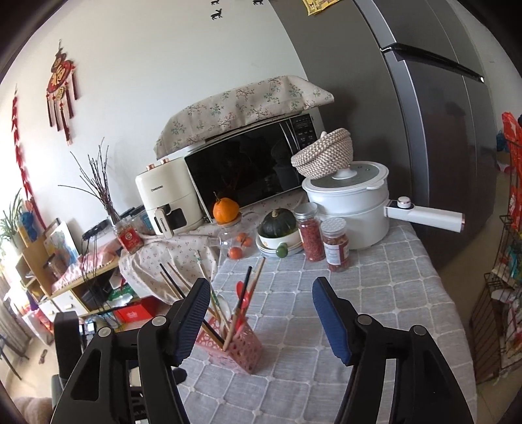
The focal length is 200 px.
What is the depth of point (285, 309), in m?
0.411
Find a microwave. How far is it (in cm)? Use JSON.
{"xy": [243, 165], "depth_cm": 63.7}
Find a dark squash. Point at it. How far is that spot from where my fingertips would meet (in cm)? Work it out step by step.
Where the fingertips would meet: at (264, 284), depth ≈ 12.9 cm
Dark squash: at (280, 222), depth ≈ 56.0 cm
Ahead = object depth - fingertip depth = 56.0 - 12.9 = 43.1 cm
Right of the fingertips ≈ 4.8 cm
Down from the fingertips ≈ -5.5 cm
Distance = sqrt(ahead^2 + right^2 + down^2) = sqrt(43.1^2 + 4.8^2 + (-5.5)^2) = 43.7 cm
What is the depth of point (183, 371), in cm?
17.1
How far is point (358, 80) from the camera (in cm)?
47.0
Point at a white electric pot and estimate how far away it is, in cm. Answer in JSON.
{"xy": [354, 193], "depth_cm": 39.6}
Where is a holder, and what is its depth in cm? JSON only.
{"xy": [241, 355], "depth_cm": 28.3}
